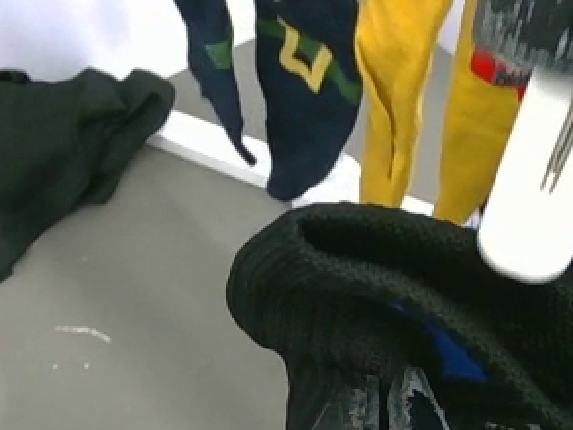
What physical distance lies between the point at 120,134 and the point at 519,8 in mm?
566

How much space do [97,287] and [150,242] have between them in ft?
0.18

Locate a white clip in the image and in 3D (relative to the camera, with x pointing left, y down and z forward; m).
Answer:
(548,189), at (-0.036, -0.004, 0.104)

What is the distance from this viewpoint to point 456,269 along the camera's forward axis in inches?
4.90

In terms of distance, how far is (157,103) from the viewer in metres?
0.65

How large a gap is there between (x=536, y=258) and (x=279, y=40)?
0.29m

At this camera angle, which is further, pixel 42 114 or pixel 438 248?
pixel 42 114

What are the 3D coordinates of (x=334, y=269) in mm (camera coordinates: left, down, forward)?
(-8, 9, 125)

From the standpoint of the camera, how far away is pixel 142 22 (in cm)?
73.2

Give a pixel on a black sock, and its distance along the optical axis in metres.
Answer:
(528, 356), 0.127 metres

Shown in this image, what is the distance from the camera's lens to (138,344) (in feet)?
1.79

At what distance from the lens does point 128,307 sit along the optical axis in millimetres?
567

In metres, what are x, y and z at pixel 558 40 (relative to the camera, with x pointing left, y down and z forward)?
(-0.033, -0.021, 0.091)

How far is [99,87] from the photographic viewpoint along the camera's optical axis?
0.65m

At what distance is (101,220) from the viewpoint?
0.62m

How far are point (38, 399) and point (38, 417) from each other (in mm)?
13

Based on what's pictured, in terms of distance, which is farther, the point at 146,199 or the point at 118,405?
the point at 146,199

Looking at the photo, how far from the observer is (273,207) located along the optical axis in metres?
0.63

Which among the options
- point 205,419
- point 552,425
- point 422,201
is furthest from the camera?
point 422,201
